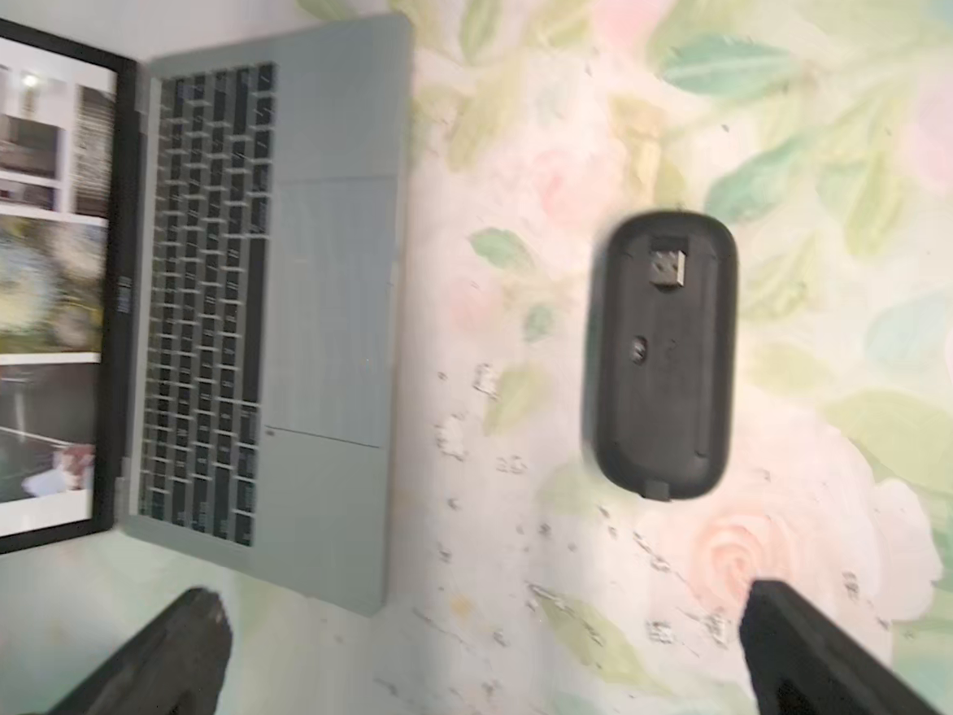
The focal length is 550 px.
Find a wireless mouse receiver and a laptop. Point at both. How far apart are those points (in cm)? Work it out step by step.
Wireless mouse receiver: at (667, 273), depth ≈ 22.4 cm
Laptop: at (76, 337), depth ≈ 34.6 cm
Offset across the image ≈ 33.5 cm
Depth offset = 34.6 − 22.4 = 12.2 cm
Straight-line distance = √(offset across the image² + depth offset²) = √(33.5² + 12.2²) = 35.7 cm
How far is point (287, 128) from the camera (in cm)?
32.1
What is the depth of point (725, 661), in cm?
23.2
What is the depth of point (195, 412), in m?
0.345
